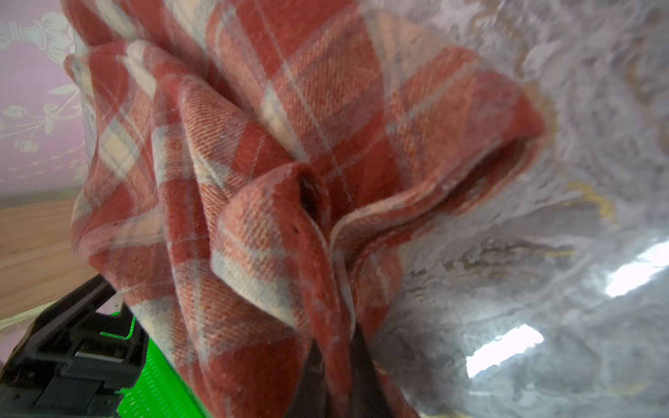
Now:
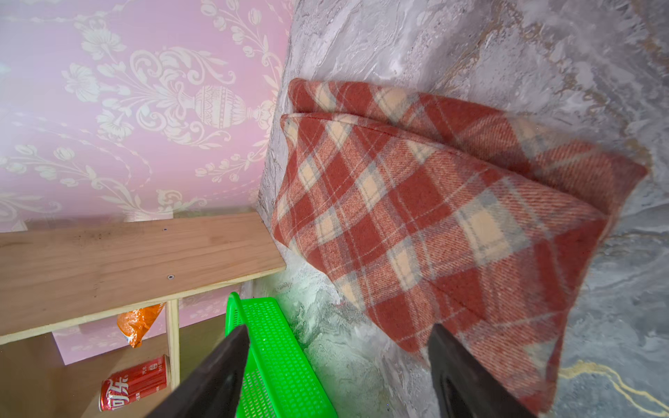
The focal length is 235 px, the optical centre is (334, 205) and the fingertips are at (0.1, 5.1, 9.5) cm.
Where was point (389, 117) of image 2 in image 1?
[193, 37]
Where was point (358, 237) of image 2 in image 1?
[182, 244]
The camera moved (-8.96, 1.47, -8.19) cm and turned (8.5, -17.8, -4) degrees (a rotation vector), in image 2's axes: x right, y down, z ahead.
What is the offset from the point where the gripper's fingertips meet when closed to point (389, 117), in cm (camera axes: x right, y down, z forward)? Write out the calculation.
Match in image 1: (193, 37)
Lens distortion: small
With the camera's turn undone = (193, 37) rotated by (-8.5, 17.8, 4) degrees = (295, 94)
Disparity in x = 295 − 389 = -94 px
Pixels from centre = 295 − 334 = -39 px
Depth = (focal length × move right − pixels from centre × move ahead) / disparity = (235 × (-8.96) − (-39) × (-8.19)) / (-94) = (-2105.6 − 319.41) / (-94) = -2425.01 / (-94) = 25.8 cm
Right of the camera ≈ 6.1 cm
Down from the camera ≈ -9.1 cm
Offset = (right, down, depth) − fingertips = (6.1, -9.1, 25.8) − (0.1, 5.1, 9.5) = (6.0, -14.2, 16.3) cm
Would the fingertips close on that exact spot? no
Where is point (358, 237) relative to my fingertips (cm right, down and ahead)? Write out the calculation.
Match in image 1: (182, 244)
Lens distortion: small
With the camera's turn undone = (182, 244) rotated by (-8.5, 17.8, 4) degrees = (265, 266)
Disparity in x = 265 − 358 = -93 px
Pixels from centre = 265 − 334 = -69 px
Depth = (focal length × move right − pixels from centre × move ahead) / disparity = (235 × (-8.96) − (-69) × (-8.19)) / (-93) = (-2105.6 − 565.11) / (-93) = -2670.71 / (-93) = 28.7 cm
Right of the camera ≈ 3.0 cm
Down from the camera ≈ 3.7 cm
Offset = (right, down, depth) − fingertips = (3.0, 3.7, 28.7) − (0.1, 5.1, 9.5) = (2.9, -1.4, 19.2) cm
Would the fingertips close on that exact spot? no
